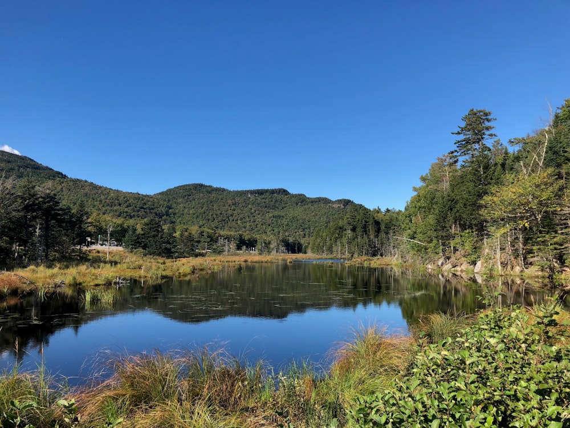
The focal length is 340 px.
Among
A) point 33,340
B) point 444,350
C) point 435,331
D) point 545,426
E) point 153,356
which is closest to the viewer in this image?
point 545,426

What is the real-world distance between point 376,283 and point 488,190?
18.7m

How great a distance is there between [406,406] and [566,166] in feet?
116

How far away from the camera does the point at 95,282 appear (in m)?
24.7

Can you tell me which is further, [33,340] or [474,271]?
[474,271]

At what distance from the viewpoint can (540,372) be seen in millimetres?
3029

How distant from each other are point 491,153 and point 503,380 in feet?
200

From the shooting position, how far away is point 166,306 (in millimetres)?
18594

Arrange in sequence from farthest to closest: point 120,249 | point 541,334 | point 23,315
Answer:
point 120,249 → point 23,315 → point 541,334

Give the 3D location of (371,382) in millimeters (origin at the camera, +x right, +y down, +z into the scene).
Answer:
(1603, 3115, 6367)

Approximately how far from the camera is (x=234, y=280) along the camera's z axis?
33.0 metres

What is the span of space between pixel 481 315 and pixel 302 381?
3192mm

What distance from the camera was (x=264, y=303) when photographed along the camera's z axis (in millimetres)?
20391

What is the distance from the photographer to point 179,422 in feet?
15.1

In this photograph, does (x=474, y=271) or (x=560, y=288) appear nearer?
(x=560, y=288)

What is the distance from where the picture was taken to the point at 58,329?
43.1 ft

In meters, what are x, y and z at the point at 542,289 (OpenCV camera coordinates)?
(16.76, 4.92, 22.34)

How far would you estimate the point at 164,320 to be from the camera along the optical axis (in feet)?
50.7

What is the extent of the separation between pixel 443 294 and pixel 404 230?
150ft

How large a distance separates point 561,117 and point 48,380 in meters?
52.5

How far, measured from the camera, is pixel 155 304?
19.1 meters

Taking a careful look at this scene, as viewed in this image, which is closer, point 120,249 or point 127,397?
point 127,397

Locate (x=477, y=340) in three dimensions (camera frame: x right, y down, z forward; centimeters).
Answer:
(217, 143, 387)
